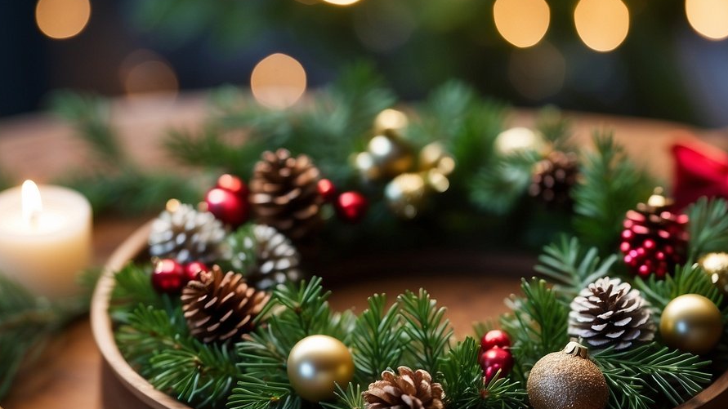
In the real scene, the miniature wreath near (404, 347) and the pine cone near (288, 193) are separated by 7 inches, point to point.
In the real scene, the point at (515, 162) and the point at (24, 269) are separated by 13 inches, point to point.
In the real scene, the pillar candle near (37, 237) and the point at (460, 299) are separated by 11 inches, point to point.
